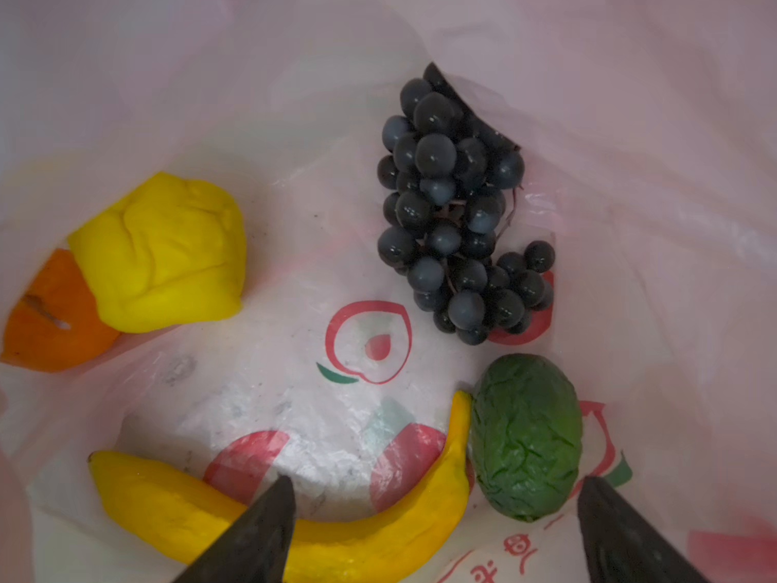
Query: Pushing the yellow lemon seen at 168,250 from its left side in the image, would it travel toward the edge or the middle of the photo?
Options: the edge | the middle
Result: the middle
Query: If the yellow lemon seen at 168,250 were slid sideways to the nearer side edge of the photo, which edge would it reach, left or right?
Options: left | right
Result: left
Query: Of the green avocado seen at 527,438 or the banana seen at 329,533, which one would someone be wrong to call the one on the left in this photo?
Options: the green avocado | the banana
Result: the green avocado
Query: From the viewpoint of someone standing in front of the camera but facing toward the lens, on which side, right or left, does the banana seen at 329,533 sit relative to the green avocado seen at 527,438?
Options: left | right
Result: right
